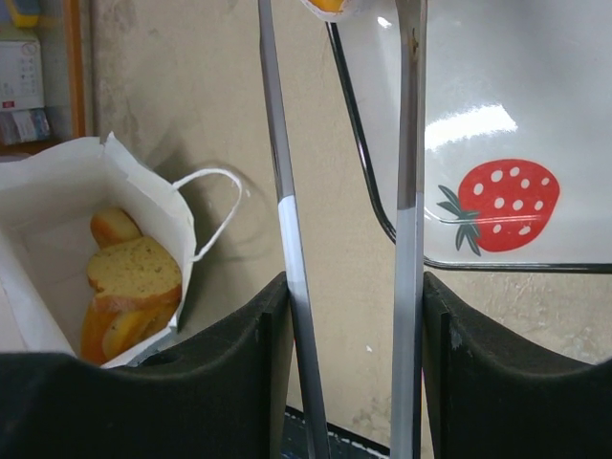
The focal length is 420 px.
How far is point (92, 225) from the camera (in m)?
0.494
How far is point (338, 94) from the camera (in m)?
0.254
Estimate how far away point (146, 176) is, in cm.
39.4
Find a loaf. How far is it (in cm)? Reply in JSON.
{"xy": [132, 270], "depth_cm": 46.3}
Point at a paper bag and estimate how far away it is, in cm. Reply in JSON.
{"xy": [31, 201], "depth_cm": 39.5}
